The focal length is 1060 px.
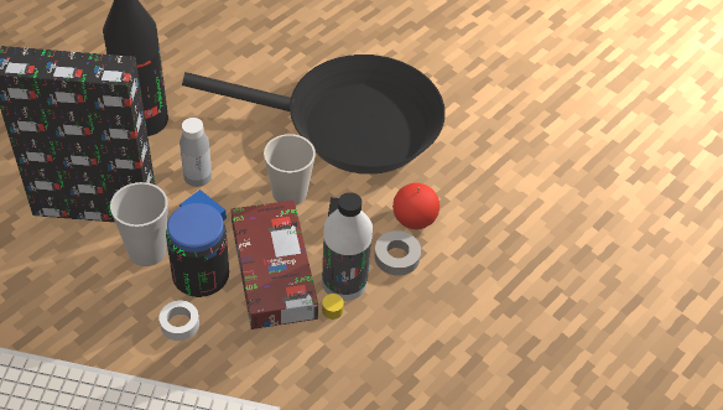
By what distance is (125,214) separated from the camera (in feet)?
4.788

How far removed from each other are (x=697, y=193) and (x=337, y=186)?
0.548 m

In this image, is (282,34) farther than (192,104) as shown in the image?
Yes

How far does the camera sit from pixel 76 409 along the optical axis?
52.01 inches

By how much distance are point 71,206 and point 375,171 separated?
446mm

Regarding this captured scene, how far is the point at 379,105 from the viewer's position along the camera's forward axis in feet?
5.565

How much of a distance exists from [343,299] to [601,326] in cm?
35.5

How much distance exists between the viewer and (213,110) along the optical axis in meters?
1.676

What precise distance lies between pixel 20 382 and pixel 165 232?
271 mm

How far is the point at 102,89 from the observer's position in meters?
1.317

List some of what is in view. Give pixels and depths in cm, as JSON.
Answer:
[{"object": "cup", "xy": [289, 159], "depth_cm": 156.2}]

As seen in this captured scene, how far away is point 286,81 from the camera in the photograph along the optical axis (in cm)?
172.7

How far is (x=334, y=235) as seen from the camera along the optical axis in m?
1.366

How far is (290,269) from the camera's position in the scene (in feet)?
4.739

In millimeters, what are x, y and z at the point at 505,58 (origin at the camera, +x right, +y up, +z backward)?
(242, 245, -1787)

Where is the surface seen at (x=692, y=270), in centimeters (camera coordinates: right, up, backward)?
(47.5, -9.4, -152.7)
